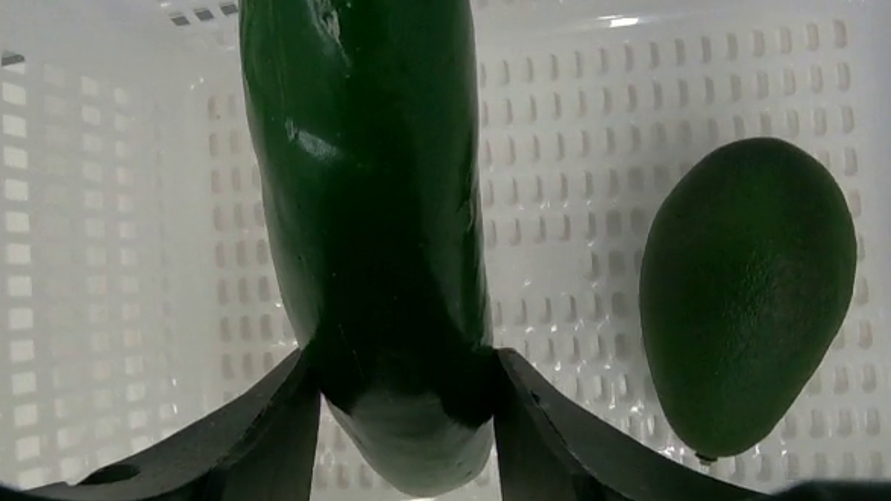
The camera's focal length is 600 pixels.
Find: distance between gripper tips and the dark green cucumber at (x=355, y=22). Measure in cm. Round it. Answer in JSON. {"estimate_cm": 9}
